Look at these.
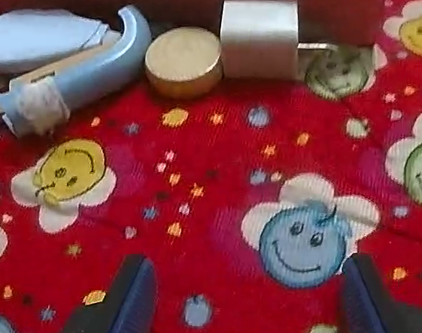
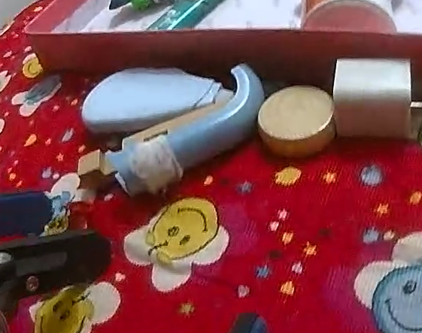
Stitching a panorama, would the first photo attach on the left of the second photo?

no

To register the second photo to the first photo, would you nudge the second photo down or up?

up

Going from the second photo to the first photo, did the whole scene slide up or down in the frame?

up

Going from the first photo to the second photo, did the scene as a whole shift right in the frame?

yes

